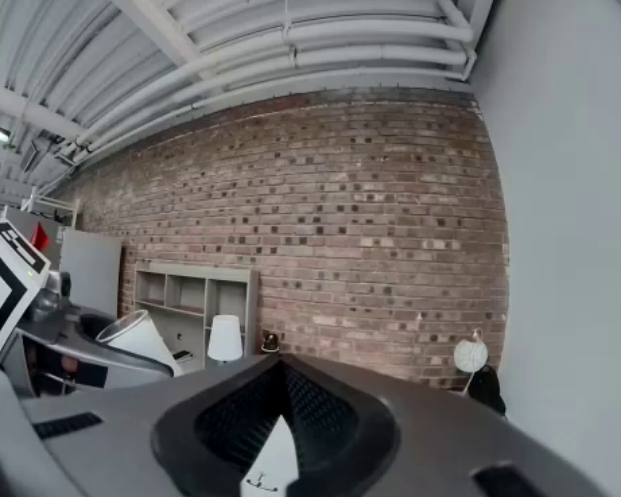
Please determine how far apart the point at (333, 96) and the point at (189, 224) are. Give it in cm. 126 cm
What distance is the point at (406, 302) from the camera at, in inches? 37 in
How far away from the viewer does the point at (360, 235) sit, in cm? 103 cm
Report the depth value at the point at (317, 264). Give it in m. 1.04 m
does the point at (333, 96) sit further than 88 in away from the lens no
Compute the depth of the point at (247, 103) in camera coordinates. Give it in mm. 1252 mm
